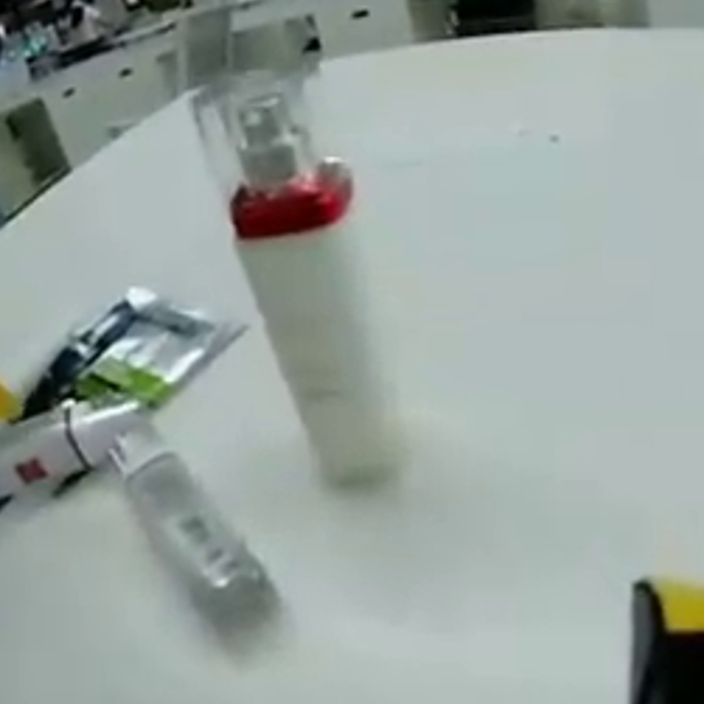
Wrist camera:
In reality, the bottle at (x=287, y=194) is 1.4 inches wide.
